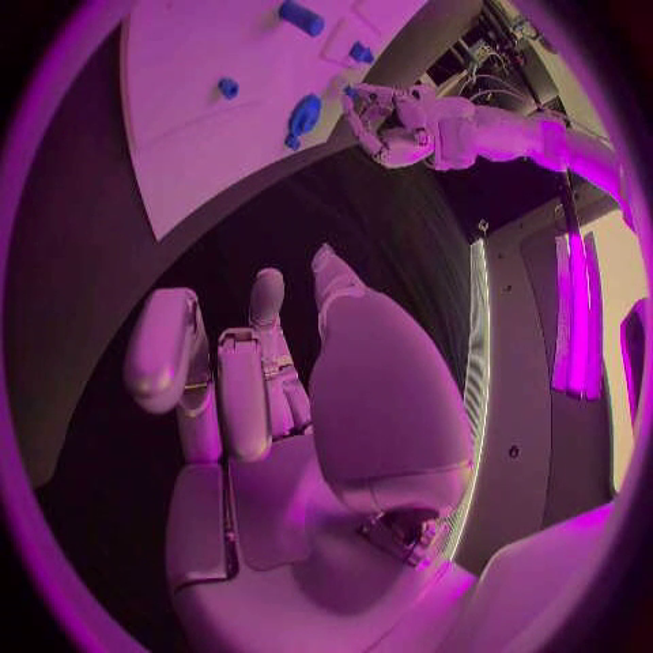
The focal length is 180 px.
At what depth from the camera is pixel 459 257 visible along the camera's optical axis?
1801mm

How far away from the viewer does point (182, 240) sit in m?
0.22

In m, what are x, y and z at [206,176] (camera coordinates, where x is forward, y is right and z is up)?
(0.161, -0.136, 0.139)

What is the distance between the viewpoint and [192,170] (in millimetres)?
136

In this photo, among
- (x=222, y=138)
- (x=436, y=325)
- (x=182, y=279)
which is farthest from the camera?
(x=436, y=325)

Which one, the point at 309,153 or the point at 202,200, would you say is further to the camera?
the point at 309,153

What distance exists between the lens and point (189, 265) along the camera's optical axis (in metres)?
0.24

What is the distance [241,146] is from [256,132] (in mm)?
24

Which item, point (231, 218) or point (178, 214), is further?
point (231, 218)

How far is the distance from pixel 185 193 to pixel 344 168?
54.0cm

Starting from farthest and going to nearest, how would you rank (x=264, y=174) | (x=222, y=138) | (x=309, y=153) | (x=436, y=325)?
(x=436, y=325)
(x=309, y=153)
(x=264, y=174)
(x=222, y=138)

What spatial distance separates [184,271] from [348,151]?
2.052 feet

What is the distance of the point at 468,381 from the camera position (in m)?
1.55

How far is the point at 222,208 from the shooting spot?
0.27 m

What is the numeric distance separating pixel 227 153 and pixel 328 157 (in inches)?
16.55

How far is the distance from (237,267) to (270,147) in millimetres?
174

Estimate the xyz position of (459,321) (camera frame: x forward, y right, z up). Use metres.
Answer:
(1.575, 1.409, 0.023)

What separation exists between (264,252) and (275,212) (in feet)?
0.26

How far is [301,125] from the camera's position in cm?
21.7

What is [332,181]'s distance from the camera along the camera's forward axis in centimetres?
48.7

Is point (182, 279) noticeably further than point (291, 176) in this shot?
No

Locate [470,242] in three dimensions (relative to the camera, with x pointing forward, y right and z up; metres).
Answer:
(2.276, 2.388, 1.060)

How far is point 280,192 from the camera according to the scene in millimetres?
362
